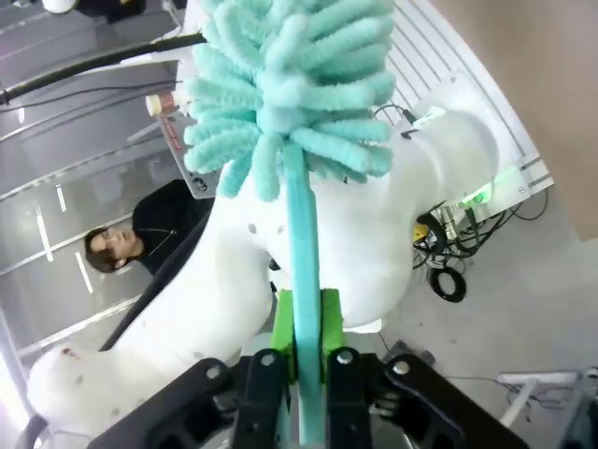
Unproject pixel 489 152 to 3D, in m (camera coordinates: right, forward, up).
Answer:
(0.291, 0.448, 0.121)

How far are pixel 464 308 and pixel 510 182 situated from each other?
125.5 cm

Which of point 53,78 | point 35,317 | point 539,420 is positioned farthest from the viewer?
point 35,317

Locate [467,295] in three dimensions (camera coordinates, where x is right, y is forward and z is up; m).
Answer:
(0.821, 1.477, -0.310)

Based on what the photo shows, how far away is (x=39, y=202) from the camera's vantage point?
7.586ft

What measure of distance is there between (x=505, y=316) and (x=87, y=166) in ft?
10.863

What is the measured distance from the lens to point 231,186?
0.139m

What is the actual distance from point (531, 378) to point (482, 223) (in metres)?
1.266

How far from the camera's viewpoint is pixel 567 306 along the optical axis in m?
1.022

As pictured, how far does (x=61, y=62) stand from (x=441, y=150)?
3.982m

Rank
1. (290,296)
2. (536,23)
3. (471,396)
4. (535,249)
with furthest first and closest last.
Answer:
(471,396)
(535,249)
(536,23)
(290,296)

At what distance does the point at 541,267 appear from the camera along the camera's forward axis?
1.098 m

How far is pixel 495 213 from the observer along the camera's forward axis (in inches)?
19.46

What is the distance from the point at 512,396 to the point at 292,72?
6.313 ft

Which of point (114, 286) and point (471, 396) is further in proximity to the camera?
point (114, 286)

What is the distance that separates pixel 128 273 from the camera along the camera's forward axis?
2540mm

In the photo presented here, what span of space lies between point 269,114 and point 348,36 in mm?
41

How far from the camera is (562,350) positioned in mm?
1073

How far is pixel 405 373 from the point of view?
0.093 m

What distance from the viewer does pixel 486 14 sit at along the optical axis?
0.913ft

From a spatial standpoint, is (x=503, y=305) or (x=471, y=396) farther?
(x=471, y=396)

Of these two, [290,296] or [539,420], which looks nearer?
[290,296]

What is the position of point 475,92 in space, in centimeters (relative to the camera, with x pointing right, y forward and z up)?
(27.9, 45.0, 22.0)
